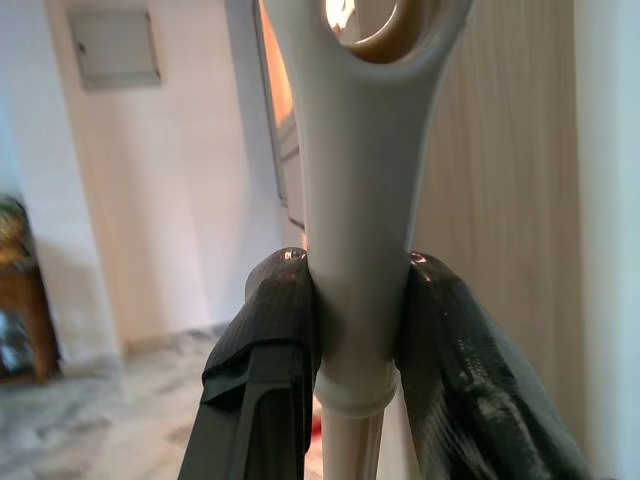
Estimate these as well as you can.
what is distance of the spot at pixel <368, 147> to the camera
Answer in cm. 6.4
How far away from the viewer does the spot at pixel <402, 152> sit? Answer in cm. 6.5
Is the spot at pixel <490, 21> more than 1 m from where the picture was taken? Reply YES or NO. NO
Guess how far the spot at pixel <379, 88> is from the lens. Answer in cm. 6.1
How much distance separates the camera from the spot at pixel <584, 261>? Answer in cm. 86.1
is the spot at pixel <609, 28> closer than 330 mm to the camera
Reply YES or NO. NO
